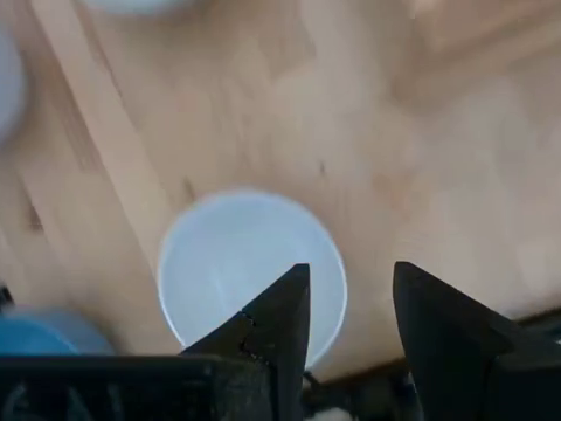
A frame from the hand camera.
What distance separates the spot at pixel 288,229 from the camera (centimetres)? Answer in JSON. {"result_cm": 35.4}
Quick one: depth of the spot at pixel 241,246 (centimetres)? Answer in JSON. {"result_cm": 36.5}
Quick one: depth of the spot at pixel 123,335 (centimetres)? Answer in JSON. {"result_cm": 41.0}
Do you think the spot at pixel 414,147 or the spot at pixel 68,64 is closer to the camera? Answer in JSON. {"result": "spot at pixel 414,147"}
